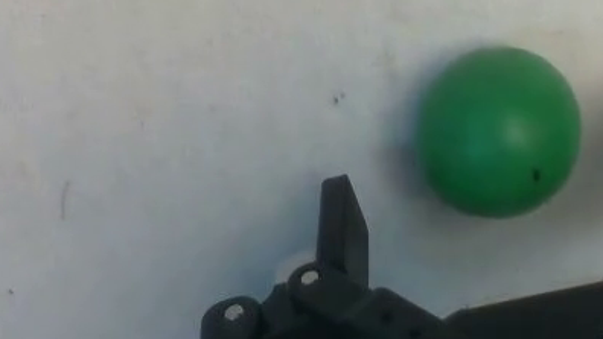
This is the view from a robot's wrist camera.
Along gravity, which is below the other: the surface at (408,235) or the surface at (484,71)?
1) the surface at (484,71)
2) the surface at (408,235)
2)
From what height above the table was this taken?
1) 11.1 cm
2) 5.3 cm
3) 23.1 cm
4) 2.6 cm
3)
